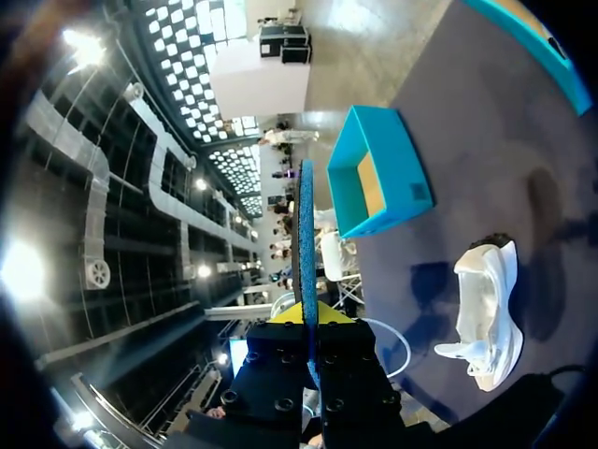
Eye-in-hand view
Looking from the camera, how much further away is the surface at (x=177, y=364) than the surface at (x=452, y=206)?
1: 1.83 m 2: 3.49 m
2: 3.49 m
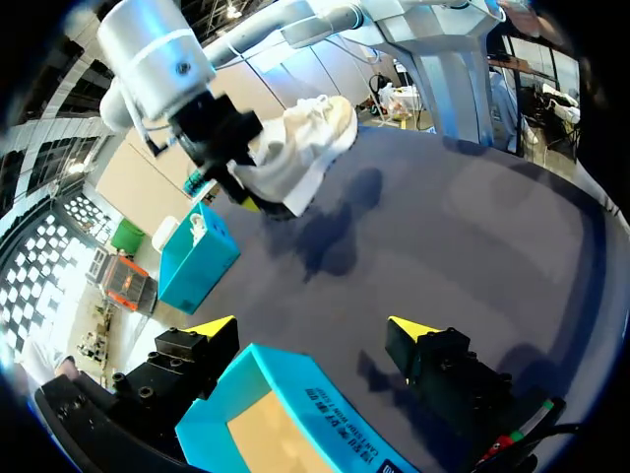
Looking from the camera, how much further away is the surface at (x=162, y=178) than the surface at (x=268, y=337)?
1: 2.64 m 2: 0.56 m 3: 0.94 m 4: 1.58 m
4: 1.58 m
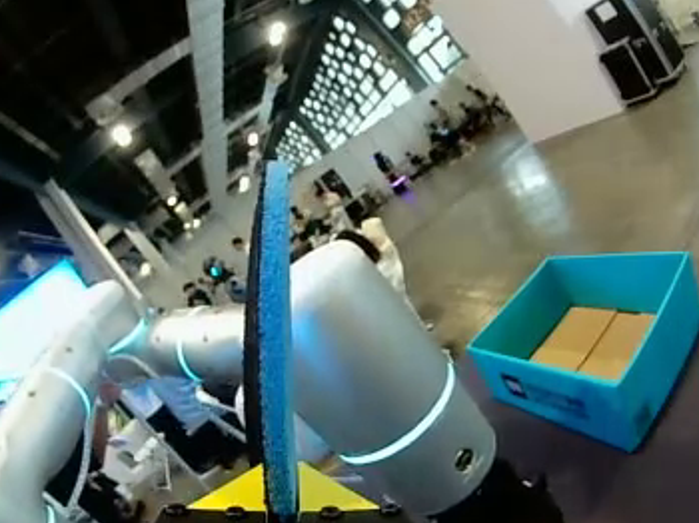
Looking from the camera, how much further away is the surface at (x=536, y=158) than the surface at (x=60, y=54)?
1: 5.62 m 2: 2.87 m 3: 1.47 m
3: 1.47 m
